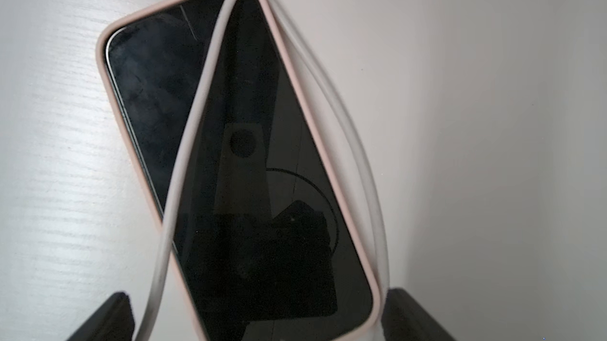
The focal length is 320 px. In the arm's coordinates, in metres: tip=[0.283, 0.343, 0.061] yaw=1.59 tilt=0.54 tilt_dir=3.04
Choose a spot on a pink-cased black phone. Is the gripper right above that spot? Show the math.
Pink-cased black phone: at (263, 193)
Where the gripper would land: (256, 260)
Error right in the picture ~ 0.003 m
Error up in the picture ~ 0.027 m
Picture right, in the arm's axes = (cos(yaw), sin(yaw)) = (cos(1.59), sin(1.59)) = (-0.019, 1.000)
Picture up, in the arm's axes = (-sin(yaw), cos(yaw)) = (-1.000, -0.019)
Move = error right * picture right + error up * picture up = 0.003 * (-0.019, 1.000) + 0.027 * (-1.000, -0.019) = (-0.027, 0.002) m
Target = tip + move = (0.283, 0.343) + (-0.027, 0.002) = (0.256, 0.345) m
Distance to move = sqrt((-0.027)**2 + 0.002**2) = 0.027 m
Lined up (within 0.02 m)? 0.027 >= 0.02, so no
